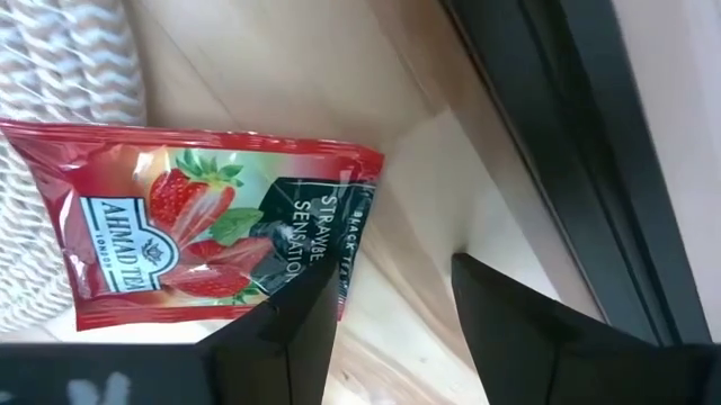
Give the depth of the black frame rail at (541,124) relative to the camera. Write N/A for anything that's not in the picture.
Relative to the camera, the black frame rail at (541,124) sits at a depth of 7.6 centimetres.
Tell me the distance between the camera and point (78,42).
The image puts point (78,42) at a depth of 6.5 centimetres.
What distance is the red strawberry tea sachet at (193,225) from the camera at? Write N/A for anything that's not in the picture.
The red strawberry tea sachet at (193,225) appears at a camera distance of 8.6 centimetres.
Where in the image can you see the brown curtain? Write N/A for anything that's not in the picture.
N/A
